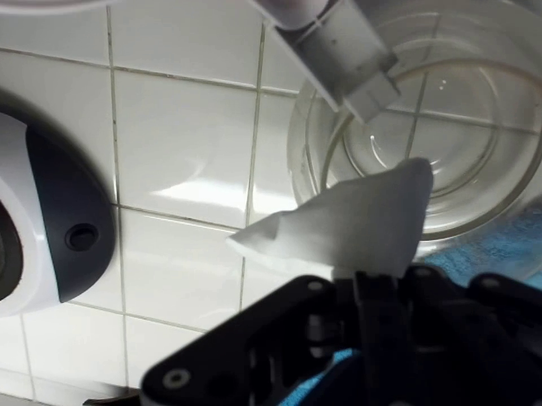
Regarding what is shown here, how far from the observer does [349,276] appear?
0.14 m

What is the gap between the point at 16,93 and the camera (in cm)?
34.5

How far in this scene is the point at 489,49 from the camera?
25.2 centimetres

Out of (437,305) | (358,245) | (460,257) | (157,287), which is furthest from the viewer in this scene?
(157,287)

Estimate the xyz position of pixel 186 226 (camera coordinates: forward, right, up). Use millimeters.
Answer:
(355, -70, -20)

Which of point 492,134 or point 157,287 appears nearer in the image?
point 492,134

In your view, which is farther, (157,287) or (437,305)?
(157,287)

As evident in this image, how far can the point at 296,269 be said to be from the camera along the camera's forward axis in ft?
0.54

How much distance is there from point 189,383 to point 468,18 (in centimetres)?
26.2

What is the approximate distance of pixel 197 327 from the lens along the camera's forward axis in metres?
0.40

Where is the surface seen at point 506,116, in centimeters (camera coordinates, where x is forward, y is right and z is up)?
(26.3, 15.6, 5.7)

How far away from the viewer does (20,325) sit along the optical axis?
0.45 metres

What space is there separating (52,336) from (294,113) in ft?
1.14

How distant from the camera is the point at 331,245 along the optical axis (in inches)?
5.93

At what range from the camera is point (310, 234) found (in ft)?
0.52

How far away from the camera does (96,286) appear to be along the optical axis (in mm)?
404

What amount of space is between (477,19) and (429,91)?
0.162 ft

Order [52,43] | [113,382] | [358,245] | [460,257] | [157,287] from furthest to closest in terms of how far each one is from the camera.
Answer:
[113,382]
[157,287]
[52,43]
[460,257]
[358,245]

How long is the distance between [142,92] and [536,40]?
270mm

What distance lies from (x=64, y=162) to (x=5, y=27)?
10.8cm

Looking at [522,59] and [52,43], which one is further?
[52,43]

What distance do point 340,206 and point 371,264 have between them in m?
0.03

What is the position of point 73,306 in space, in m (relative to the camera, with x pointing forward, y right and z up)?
(0.421, -0.193, -0.102)
